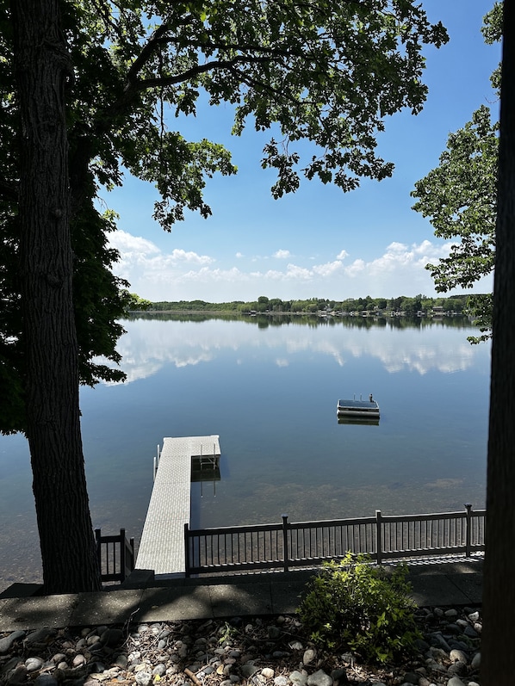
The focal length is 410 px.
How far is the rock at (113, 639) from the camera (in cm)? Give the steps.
Opposite edges: (100, 638), (124, 638)
Actual size ~ 18.6 cm
Apparent size = 124 - 100 = 24 px
Distance = focal length * actual size / apparent size = 410 * 18.6 / 24 = 317.8 cm
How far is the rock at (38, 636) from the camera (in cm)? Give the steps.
Opposite edges: (24, 641), (56, 630)
Actual size ~ 26.4 cm
Apparent size = sqrt((56 - 24)**2 + (641 - 630)**2) = 34 px
Distance = focal length * actual size / apparent size = 410 * 26.4 / 34 = 318.4 cm
